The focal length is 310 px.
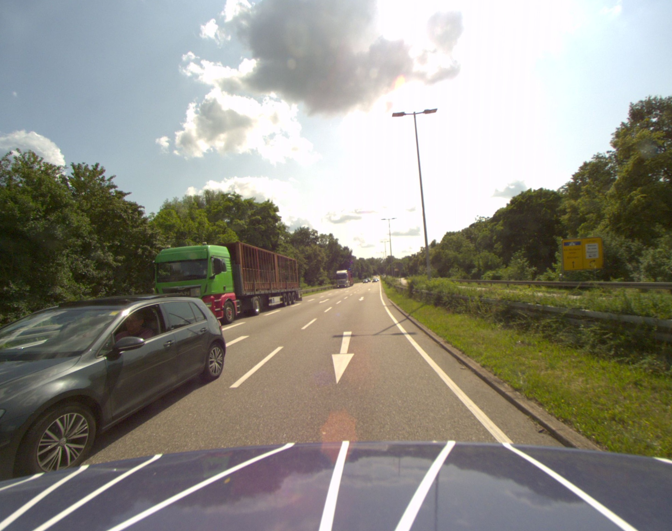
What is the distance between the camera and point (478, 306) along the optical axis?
362 inches

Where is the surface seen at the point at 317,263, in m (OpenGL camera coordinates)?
(-3.54, 0.19, -65.21)

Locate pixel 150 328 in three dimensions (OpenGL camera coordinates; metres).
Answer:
(-2.44, -0.84, -4.18)

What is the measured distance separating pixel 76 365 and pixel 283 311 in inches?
645

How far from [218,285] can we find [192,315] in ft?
27.8

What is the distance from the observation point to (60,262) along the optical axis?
1335 centimetres

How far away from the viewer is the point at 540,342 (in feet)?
19.4

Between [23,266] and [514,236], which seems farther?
[514,236]

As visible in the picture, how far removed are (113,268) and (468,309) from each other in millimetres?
17121

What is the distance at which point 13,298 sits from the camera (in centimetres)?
1174

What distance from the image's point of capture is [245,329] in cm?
1255

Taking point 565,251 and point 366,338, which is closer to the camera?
point 366,338

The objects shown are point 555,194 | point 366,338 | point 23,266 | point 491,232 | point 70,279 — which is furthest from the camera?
point 491,232

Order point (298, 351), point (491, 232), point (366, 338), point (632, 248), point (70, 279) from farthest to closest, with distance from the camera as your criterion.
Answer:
point (491, 232) → point (632, 248) → point (70, 279) → point (366, 338) → point (298, 351)

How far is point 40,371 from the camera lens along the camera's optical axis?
9.87 ft

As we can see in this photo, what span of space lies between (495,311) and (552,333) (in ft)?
7.78

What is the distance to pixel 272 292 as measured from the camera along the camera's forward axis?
20.0m

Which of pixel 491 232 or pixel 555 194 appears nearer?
pixel 555 194

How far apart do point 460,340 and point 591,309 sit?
2641 mm

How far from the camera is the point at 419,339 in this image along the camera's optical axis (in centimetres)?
827

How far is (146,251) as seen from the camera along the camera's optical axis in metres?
18.4

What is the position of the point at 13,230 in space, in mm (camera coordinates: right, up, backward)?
(-11333, 1182, -11524)

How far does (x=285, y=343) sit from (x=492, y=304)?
588 centimetres
